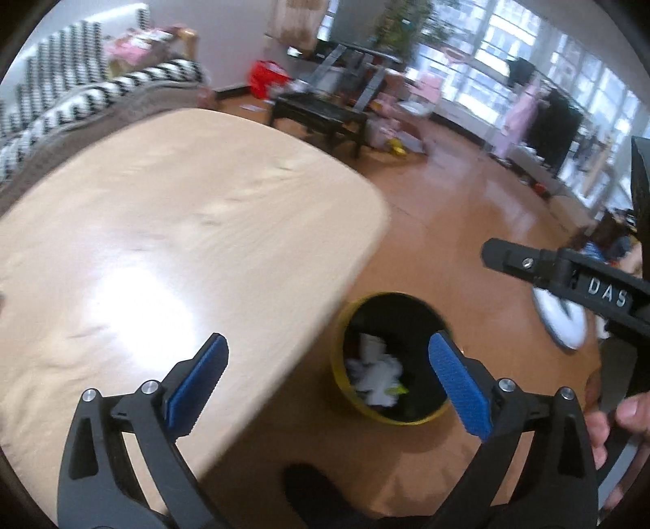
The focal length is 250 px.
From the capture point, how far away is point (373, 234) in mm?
257

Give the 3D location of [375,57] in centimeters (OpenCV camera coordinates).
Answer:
(25.8, -108.4, 96.8)

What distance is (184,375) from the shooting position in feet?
0.234

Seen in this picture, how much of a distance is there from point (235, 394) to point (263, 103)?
82.98 inches

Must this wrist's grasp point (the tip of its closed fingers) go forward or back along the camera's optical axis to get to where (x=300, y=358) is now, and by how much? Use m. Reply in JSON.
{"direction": "forward", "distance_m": 0.039}

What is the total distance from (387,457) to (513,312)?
82.1cm

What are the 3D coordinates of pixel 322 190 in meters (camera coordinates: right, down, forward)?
(-0.005, -0.086, 0.286)

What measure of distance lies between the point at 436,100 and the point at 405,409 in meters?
1.794

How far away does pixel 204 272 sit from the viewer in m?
0.187

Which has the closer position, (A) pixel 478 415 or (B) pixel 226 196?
(A) pixel 478 415

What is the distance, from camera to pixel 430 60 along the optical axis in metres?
2.191

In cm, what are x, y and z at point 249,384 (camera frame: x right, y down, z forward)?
(-5.0, 7.9, 14.4)

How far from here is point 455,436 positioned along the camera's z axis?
51.0cm

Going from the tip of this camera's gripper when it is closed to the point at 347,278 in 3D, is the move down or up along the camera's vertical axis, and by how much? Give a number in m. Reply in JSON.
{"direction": "up", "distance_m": 0.022}

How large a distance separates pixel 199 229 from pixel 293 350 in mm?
141

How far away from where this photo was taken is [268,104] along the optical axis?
1.658 meters

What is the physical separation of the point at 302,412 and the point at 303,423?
0.029 m

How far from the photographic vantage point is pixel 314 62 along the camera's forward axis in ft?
5.936

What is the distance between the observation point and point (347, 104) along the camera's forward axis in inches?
42.87

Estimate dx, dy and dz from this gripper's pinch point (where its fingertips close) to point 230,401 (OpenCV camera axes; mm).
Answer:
(-61, 53, 3)

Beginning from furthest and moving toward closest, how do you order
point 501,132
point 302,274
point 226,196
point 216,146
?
point 501,132
point 216,146
point 226,196
point 302,274

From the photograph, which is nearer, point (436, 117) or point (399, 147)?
point (399, 147)

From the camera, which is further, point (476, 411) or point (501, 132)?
point (501, 132)

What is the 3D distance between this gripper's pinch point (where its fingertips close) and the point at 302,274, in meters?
0.083

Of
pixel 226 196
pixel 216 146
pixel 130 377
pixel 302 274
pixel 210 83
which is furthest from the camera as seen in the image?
pixel 210 83

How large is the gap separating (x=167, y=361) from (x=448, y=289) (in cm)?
90.5

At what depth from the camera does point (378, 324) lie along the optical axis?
1.718 ft
